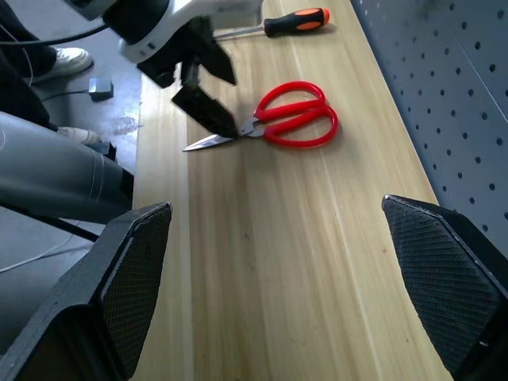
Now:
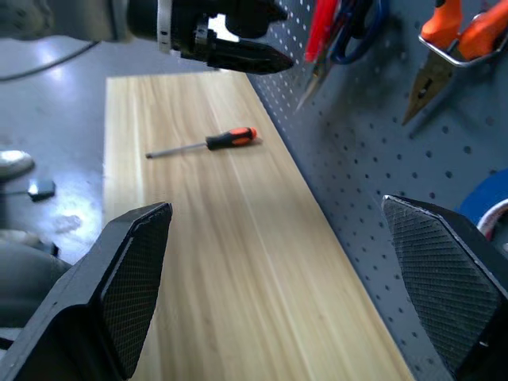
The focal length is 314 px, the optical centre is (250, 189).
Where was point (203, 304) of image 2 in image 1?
[244, 218]
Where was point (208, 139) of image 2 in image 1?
[266, 22]
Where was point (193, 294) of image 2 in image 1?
[233, 206]
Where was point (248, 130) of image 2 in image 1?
[319, 12]
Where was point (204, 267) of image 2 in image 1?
[249, 176]
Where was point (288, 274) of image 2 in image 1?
[350, 195]
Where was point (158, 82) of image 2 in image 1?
out of view
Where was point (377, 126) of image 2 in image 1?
out of view
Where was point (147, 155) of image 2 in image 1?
hidden
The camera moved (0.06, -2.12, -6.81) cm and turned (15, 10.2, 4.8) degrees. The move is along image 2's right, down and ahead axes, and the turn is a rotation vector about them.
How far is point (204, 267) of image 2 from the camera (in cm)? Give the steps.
In image 1: (249, 176)
Lens distortion: small
Corrected for the turn = (249, 176) rotated by (-15, -10.2, -4.8) degrees = (194, 263)
Parallax in x = 194 - 204 = -10 px
Pixels from centre = 194 - 250 = -56 px
Depth = (focal length * move right - pixels from centre * move ahead) / parallax = (314 * 0.06 - (-56) * (-6.81)) / (-10) = (18.84 - 381.36) / (-10) = -362.52 / (-10) = 36.3 cm
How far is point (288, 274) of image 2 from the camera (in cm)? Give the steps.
In image 1: (350, 195)
Lens distortion: small
Corrected for the turn = (350, 195) rotated by (-15, -10.2, -4.8) degrees = (297, 272)
Parallax in x = 297 - 288 = 9 px, too small to triangulate
Depth by eye ≈ 36.6 cm
